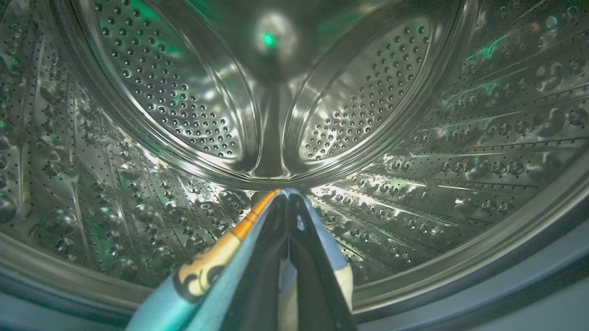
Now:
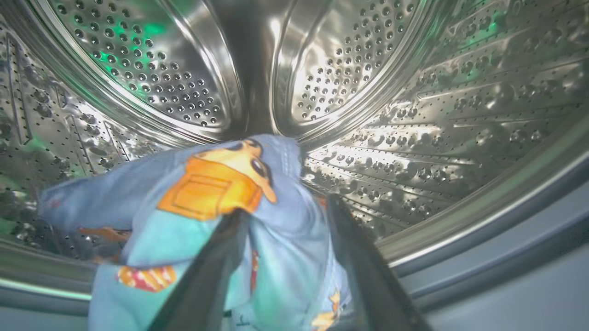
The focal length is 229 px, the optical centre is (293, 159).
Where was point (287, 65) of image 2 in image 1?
[300, 115]
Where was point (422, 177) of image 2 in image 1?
[407, 227]
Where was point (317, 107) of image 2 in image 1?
[322, 150]
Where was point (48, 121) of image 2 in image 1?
[91, 147]
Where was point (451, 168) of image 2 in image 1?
[432, 223]
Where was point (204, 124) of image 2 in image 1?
[221, 155]
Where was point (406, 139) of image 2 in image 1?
[397, 189]
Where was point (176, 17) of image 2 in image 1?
[210, 69]
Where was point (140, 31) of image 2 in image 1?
[178, 77]
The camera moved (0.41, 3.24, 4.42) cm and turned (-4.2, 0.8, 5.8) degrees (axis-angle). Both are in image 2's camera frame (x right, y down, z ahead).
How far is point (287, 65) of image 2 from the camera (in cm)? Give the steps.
Same point in image 1: (300, 115)
Lens distortion: small
Corrected for the turn = (300, 115) rotated by (4.2, -0.8, -5.8) degrees = (291, 97)
Shift in y = 97 - 65 = 32 px
Pixels from centre = 97 - 159 = -62 px
Depth = (focal length · move down - pixels from centre · move ahead) / shift = (229 · 3.24 - (-62) · 4.42) / 32 = (741.96 - (-274.04)) / 32 = 1016 / 32 = 31.8 cm
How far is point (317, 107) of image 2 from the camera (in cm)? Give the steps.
Same point in image 1: (322, 150)
Lens distortion: small
Corrected for the turn = (322, 150) rotated by (4.2, -0.8, -5.8) degrees = (317, 130)
Shift in y = 130 - 107 = 23 px
Pixels from centre = 130 - 159 = -29 px
Depth = (focal length · move down - pixels from centre · move ahead) / shift = (229 · 3.24 - (-29) · 4.42) / 23 = (741.96 - (-128.18)) / 23 = 870.14 / 23 = 37.8 cm
